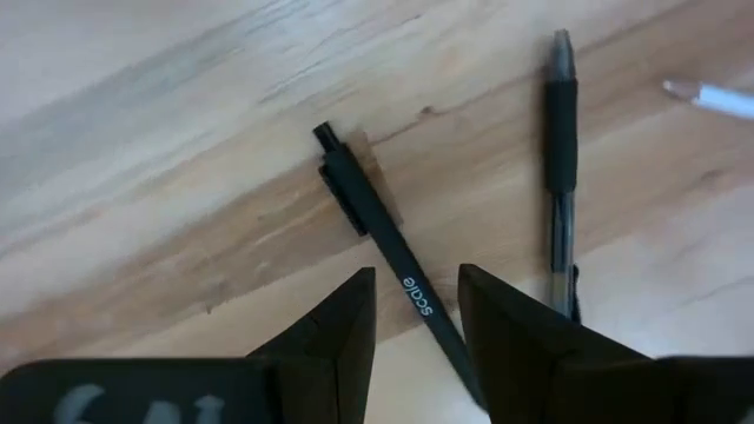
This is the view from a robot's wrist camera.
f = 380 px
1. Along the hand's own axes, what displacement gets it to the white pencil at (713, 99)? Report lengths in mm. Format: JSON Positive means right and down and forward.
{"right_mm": 113, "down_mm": -48, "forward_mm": 50}
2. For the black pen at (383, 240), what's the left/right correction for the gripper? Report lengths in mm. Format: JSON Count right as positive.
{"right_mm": -9}
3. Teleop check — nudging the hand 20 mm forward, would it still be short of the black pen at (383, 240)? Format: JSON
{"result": true}
